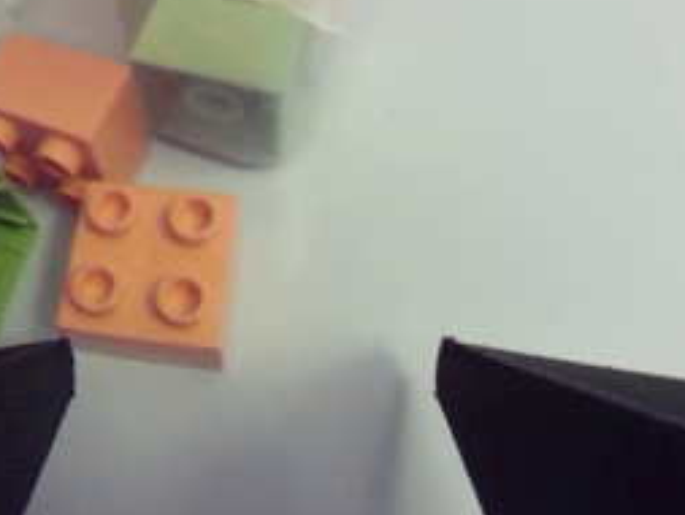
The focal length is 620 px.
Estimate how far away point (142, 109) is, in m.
0.133
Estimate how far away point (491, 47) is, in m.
0.167
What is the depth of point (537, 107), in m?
0.158
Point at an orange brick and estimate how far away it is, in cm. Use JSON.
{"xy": [152, 250], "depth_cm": 11.5}
